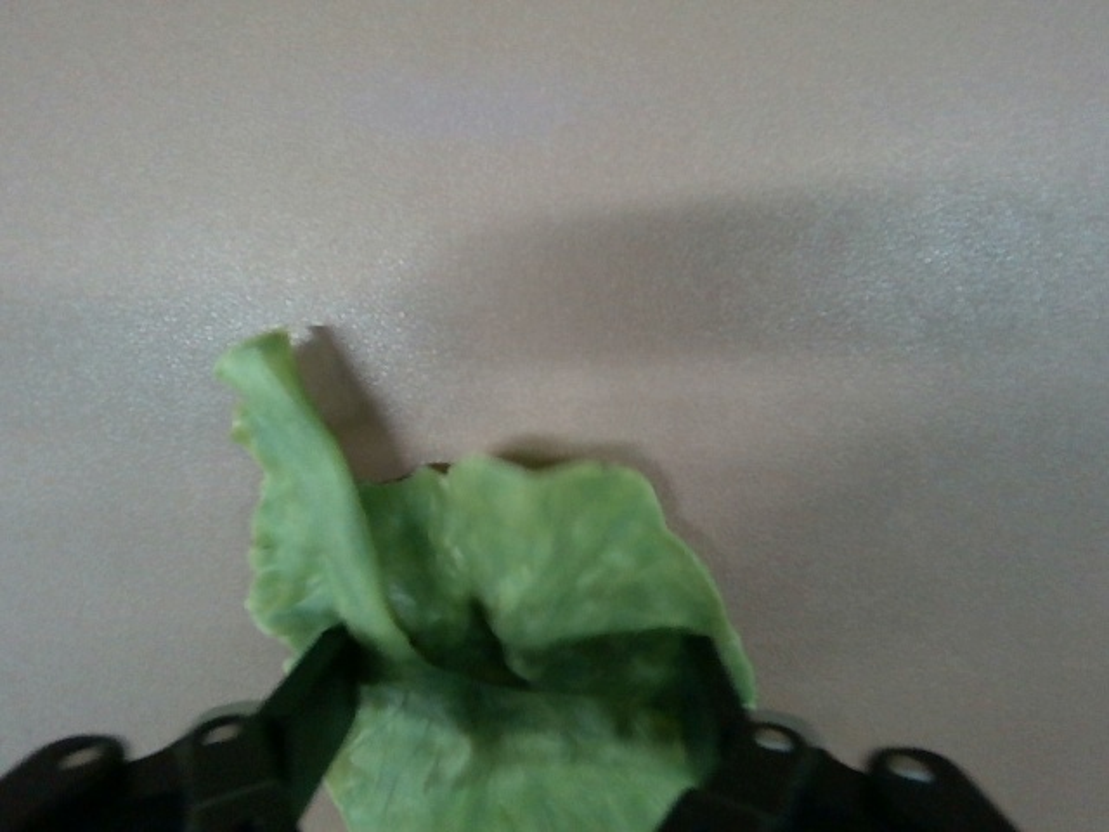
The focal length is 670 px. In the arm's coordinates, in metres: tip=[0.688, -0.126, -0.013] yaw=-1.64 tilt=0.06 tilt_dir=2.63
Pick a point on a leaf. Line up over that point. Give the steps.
Leaf: pixel (522, 607)
Going straight down, the gripper lands at: (517, 677)
Error right in the picture ~ 0.004 m
Error up in the picture ~ 0.029 m
Picture right, in the arm's axes = (cos(yaw), sin(yaw)) = (cos(-1.64), sin(-1.64)) = (-0.069, -0.998)
Picture up, in the arm's axes = (-sin(yaw), cos(yaw)) = (0.998, -0.069)
Move = error right * picture right + error up * picture up = 0.004 * (-0.069, -0.998) + 0.029 * (0.998, -0.069) = (0.029, -0.006) m
New position = tip + move = (0.688, -0.126) + (0.029, -0.006) = (0.717, -0.132) m
Length of the move = sqrt(0.029**2 + (-0.006)**2) = 0.030 m
Lined up before moving (within 0.02 m)? 0.030 >= 0.02, so no
